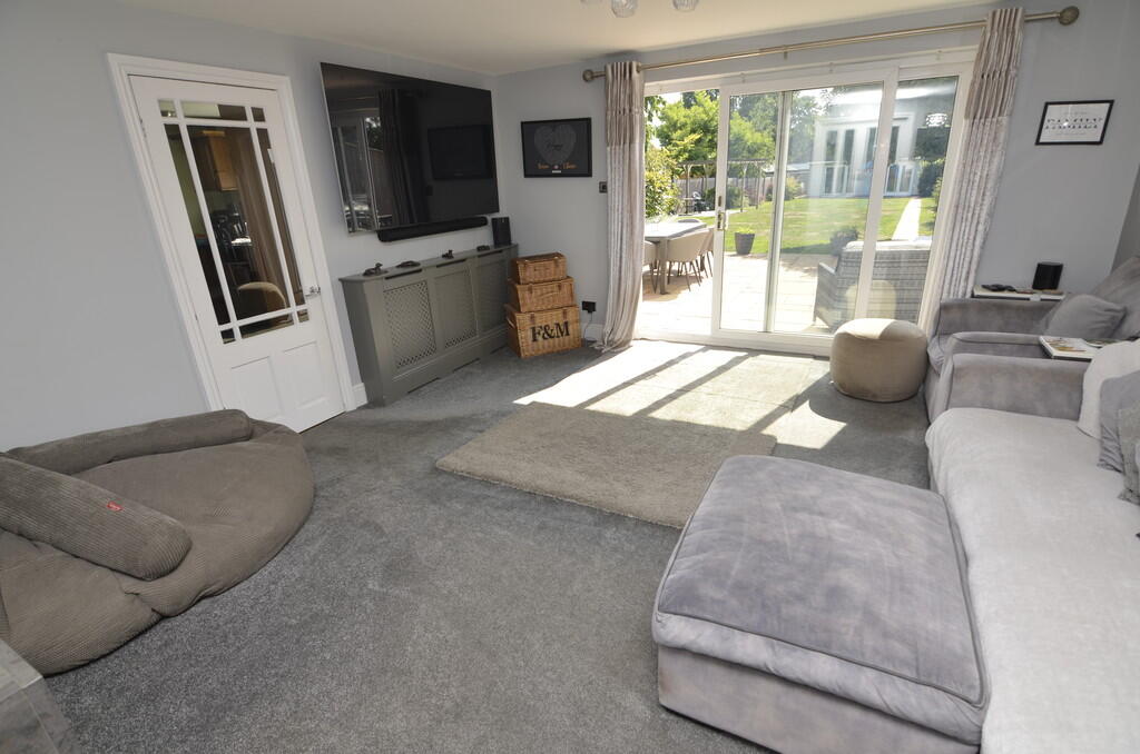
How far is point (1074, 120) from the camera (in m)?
3.217
